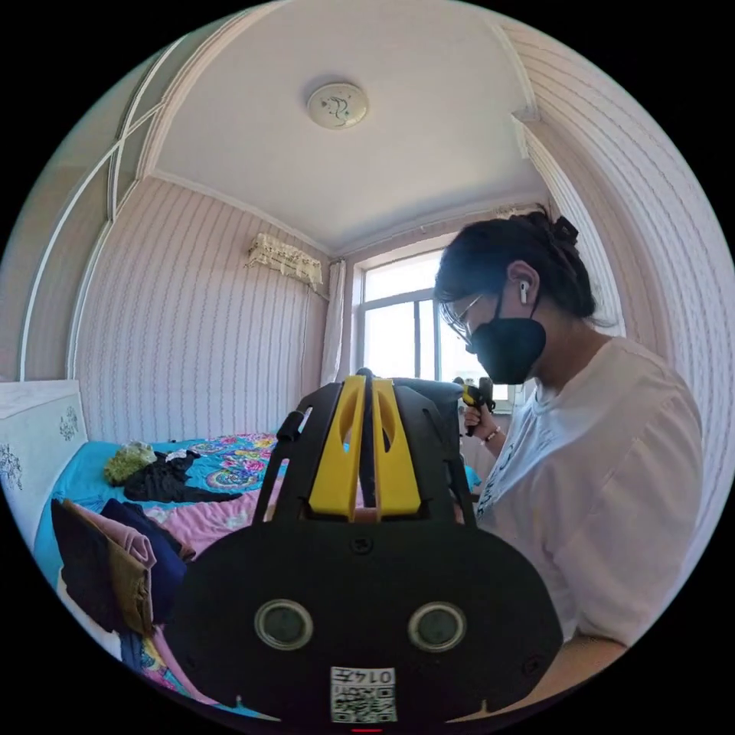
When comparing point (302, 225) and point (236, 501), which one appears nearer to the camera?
point (236, 501)

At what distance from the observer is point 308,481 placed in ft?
0.212

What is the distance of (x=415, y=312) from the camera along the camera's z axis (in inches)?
100.81

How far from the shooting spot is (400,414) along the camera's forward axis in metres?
0.094

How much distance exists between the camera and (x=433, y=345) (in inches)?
95.04

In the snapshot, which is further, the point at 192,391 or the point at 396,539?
the point at 192,391

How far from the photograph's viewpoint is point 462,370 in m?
2.211

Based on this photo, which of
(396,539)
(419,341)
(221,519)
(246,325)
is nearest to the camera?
(396,539)

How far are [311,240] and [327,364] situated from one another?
1.778 meters

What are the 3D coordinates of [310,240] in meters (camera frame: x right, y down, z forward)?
(-0.860, -1.861, 2.580)

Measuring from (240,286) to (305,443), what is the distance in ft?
8.292

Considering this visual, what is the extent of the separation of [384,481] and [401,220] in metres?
2.969

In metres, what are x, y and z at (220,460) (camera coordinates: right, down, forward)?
(-1.144, 0.653, 1.307)

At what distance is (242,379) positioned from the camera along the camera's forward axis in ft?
6.757

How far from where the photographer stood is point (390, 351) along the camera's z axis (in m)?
2.762

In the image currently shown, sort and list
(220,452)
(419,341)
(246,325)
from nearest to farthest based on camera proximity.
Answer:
(220,452) → (246,325) → (419,341)

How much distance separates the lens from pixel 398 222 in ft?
7.574

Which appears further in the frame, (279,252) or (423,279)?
(423,279)

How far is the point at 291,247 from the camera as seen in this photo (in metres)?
2.217

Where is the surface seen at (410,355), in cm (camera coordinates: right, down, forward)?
(46.9, -22.4, 258.7)

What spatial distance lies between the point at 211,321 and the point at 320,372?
1.559 meters

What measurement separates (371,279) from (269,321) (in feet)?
5.207

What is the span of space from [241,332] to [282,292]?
28.39 inches
